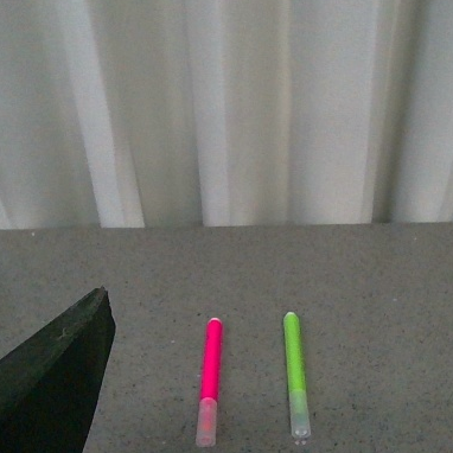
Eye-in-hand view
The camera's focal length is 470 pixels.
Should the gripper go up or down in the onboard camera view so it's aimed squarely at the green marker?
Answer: down
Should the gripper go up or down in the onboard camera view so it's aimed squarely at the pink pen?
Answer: down
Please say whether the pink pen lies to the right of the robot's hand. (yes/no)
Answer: no
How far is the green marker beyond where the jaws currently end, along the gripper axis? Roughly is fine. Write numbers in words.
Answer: twenty-four centimetres
